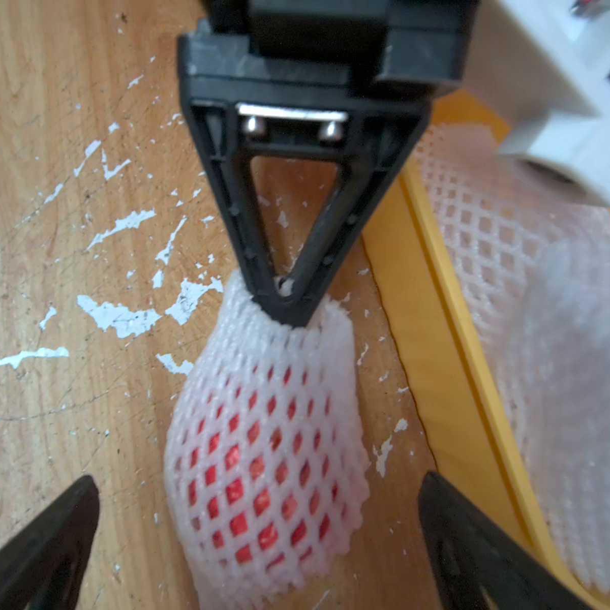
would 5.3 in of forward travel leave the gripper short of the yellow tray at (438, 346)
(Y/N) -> N
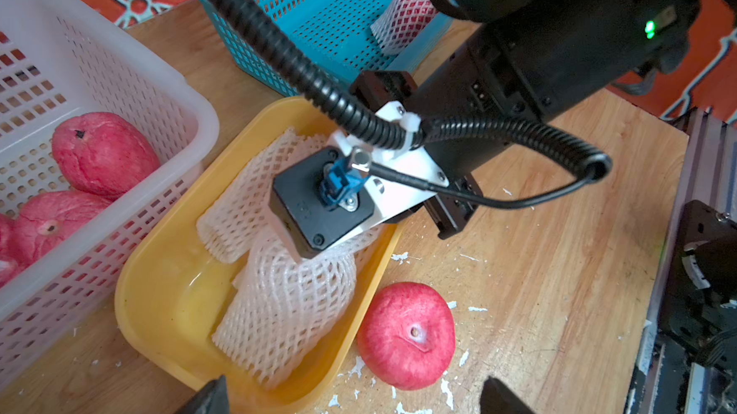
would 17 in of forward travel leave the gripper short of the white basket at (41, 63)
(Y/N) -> N
